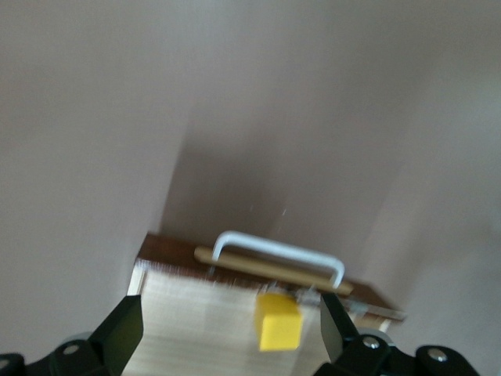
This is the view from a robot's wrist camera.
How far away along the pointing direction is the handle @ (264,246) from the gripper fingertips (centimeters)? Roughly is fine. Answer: 19
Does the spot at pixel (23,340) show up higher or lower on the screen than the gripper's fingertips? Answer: lower
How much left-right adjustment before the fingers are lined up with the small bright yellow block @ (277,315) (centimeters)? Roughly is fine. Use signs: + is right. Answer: 4
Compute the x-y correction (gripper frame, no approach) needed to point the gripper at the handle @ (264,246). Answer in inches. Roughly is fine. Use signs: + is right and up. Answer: [1, -1]
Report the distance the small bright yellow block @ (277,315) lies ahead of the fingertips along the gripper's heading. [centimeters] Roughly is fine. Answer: 19
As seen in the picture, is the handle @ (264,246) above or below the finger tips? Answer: above
